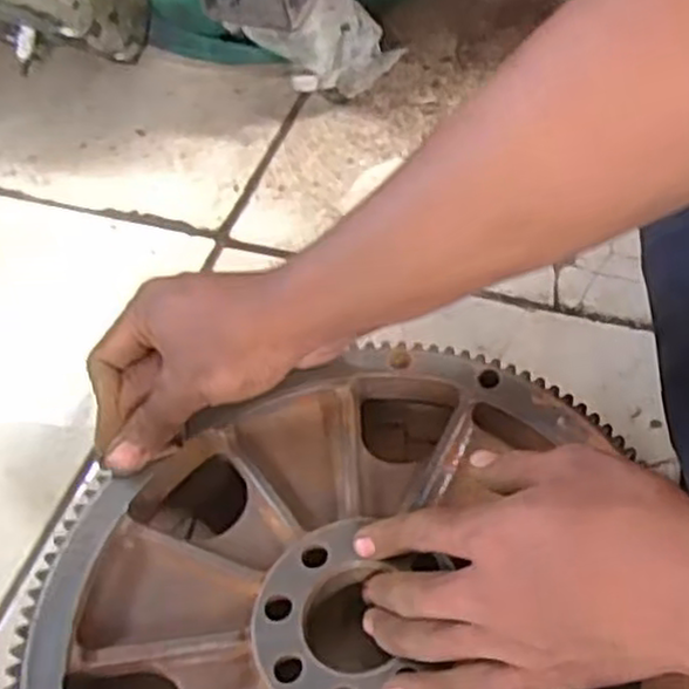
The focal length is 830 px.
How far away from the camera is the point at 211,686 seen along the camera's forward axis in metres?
0.383

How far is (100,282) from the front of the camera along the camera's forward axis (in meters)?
0.601

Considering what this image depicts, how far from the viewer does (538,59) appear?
0.998 ft

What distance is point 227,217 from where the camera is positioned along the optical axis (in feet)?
2.042

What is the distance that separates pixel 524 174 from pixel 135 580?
26.9 centimetres

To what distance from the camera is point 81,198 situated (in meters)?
0.650

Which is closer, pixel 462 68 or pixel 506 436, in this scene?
pixel 506 436

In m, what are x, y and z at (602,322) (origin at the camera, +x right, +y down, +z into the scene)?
(0.168, -0.014, 0.521)

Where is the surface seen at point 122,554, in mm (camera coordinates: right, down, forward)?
(-107, 105, 425)

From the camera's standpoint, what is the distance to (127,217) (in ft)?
2.081

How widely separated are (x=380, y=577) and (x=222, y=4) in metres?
0.396

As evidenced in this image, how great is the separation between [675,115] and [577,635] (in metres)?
0.193

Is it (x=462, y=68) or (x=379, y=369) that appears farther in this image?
(x=462, y=68)

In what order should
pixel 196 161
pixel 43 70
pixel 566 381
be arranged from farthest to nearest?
pixel 43 70, pixel 196 161, pixel 566 381

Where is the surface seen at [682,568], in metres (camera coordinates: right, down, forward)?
(0.117, 0.078, 0.268)

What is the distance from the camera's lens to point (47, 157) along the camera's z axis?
2.230 feet

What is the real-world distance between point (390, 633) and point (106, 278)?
343 millimetres

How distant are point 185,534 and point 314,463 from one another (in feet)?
0.287

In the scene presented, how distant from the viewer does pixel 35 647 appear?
1.326ft

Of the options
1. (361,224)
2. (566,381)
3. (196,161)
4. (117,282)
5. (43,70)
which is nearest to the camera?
(361,224)

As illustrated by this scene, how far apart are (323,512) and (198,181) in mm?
315

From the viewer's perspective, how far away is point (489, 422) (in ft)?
1.477

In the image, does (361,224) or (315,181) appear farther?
(315,181)
